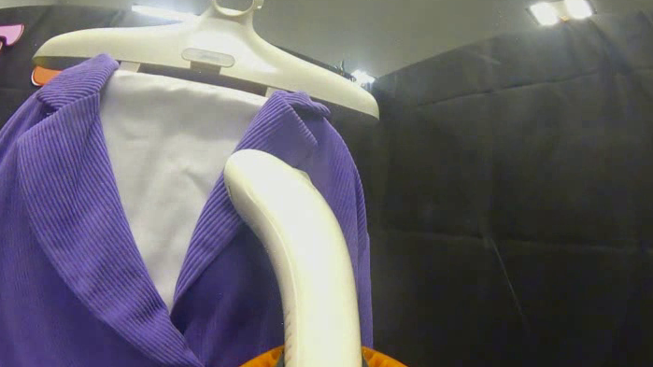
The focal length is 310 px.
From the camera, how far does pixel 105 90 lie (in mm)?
176

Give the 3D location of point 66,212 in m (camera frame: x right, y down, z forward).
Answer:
(-0.159, 0.014, 0.137)

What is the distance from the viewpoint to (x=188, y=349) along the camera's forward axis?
6.44 inches

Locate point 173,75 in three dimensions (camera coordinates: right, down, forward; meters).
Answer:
(-0.129, -0.110, 0.225)

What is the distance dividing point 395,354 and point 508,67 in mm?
841

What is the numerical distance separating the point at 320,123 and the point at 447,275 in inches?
20.42

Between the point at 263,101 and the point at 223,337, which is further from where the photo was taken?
the point at 263,101

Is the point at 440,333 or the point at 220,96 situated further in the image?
the point at 440,333

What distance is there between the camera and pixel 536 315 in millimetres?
410

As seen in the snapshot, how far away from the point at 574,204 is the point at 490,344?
1.132 feet

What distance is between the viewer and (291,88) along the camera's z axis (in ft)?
0.90

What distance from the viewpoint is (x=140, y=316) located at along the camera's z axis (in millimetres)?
147

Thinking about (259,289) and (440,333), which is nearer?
(259,289)

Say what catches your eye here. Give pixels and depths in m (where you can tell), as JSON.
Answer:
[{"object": "white panel", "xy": [163, 156], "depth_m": 0.197}, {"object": "garment", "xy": [70, 277], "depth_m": 0.125}, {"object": "pale hanger", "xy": [201, 53]}, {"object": "steamer handle", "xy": [313, 315], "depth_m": 0.107}]

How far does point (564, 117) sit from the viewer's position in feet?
1.49

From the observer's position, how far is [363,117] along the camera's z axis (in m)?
0.32

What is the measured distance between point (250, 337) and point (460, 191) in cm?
57.7

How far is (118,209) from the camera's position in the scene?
16.7 centimetres
